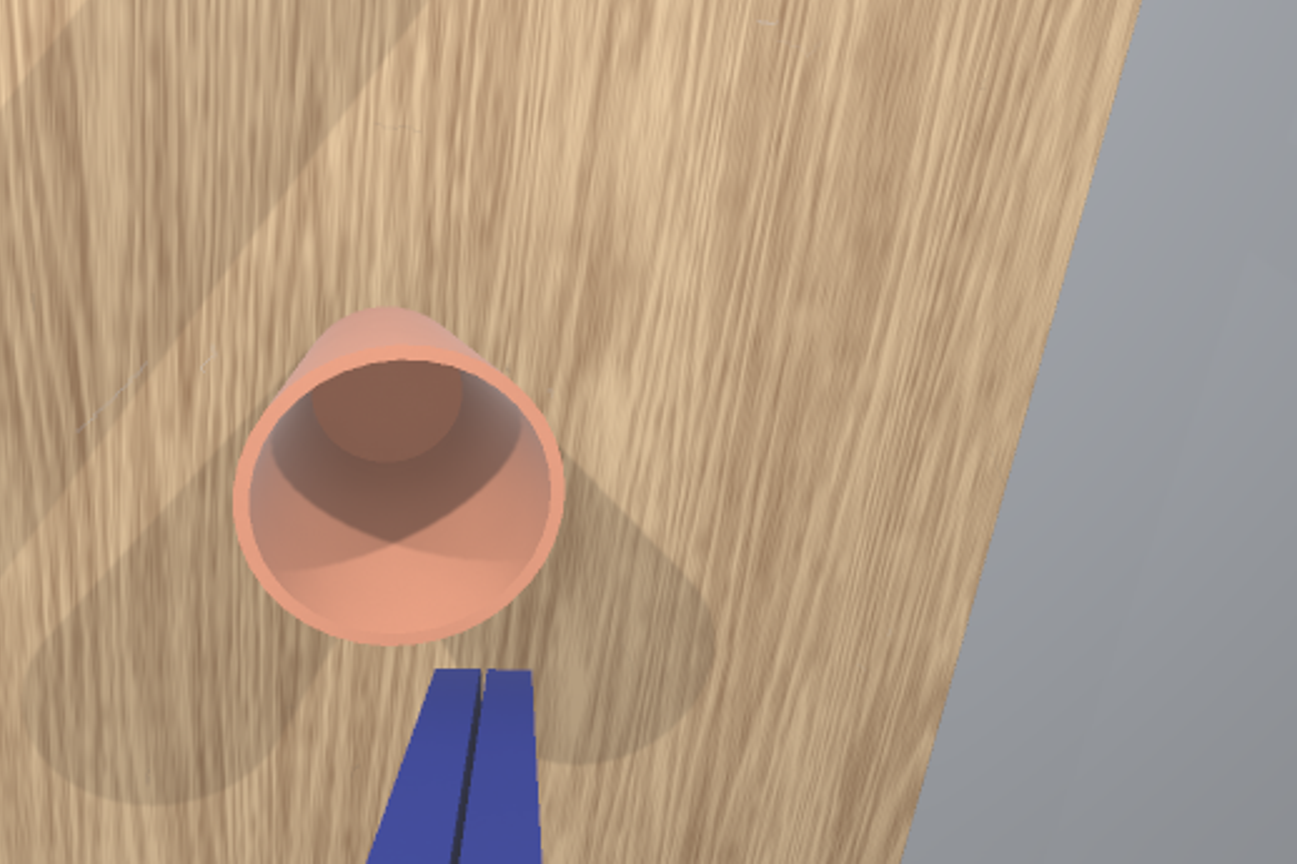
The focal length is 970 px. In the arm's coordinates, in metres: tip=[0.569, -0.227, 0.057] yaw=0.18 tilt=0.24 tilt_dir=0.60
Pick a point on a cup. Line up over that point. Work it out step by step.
Cup: at (396, 484)
Going straight down, the gripper lands at: (412, 387)
Error right in the image: about -0.006 m
Error up in the image: about -0.023 m
Image right, in the arm's axes = (cos(yaw), sin(yaw)) = (cos(0.18), sin(0.18)) = (0.984, 0.179)
Image up, in the arm's axes = (-sin(yaw), cos(yaw)) = (-0.179, 0.984)
Move = error right * image right + error up * image up = -0.006 * (0.984, 0.179) + (-0.023) * (-0.179, 0.984) = (-0.002, -0.024) m
Goal = tip + move = (0.569, -0.227) + (-0.002, -0.024) = (0.567, -0.251) m
Length of the move = sqrt((-0.002)^2 + (-0.024)^2) = 0.024 m
Already lined up (within 0.02 m)? 0.024 >= 0.02, so no
